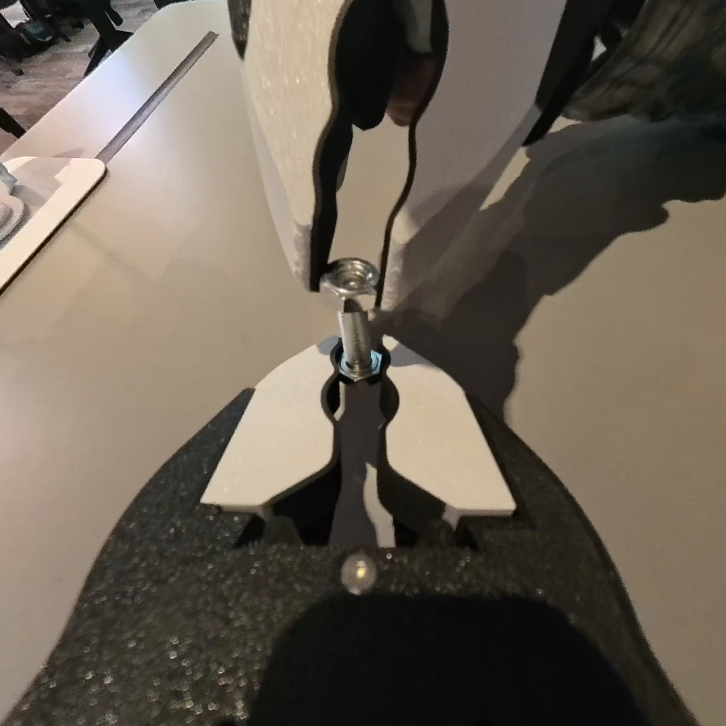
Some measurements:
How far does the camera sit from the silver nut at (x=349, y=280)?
Approximately 0.089 m.
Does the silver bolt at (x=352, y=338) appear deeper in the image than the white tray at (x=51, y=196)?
Nope.
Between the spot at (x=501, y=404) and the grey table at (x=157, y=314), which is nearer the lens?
The spot at (x=501, y=404).
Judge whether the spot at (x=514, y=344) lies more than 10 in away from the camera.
Nope.
